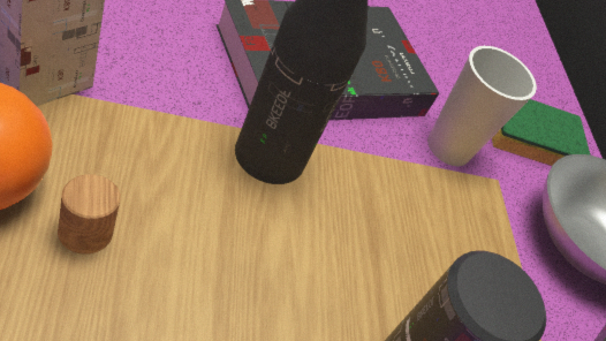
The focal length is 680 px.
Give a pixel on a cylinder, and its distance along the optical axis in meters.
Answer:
(88, 213), 0.431 meters

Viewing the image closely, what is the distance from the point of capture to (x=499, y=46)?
31.28 inches

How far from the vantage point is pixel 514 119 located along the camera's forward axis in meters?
0.669

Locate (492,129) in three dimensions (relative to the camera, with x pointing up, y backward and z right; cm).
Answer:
(3.6, -58.9, 16.8)

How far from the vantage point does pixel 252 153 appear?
20.94 inches

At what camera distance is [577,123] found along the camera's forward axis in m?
0.701

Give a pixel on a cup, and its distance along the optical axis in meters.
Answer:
(479, 104), 0.567 meters

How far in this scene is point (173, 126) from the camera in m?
0.555

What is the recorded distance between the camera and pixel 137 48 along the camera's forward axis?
1.965 feet

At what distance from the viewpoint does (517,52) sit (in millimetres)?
800

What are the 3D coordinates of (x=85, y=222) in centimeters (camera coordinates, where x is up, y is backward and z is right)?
(-3.2, -43.4, -13.3)

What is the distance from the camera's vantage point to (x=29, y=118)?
1.413 feet
